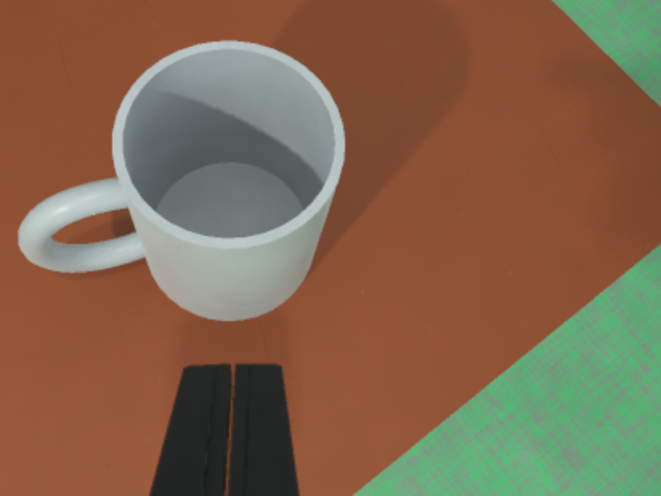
**Question:** What distance is the mug at x=214, y=177 from the camera at?
**Answer:** ~0.298 m

**Question:** Tell me the distance from the camera to the surface at x=599, y=273.
**Answer:** ~0.310 m

**Question:** From where this photo was taken, how far away is the surface at x=129, y=453?
**Answer:** ~0.264 m

**Question:** How far is the surface at x=583, y=439 to the mug at x=214, y=177?
**Answer:** ~0.173 m

**Question:** The surface at x=429, y=386 to the surface at x=129, y=453, how far?
**Answer:** ~0.113 m

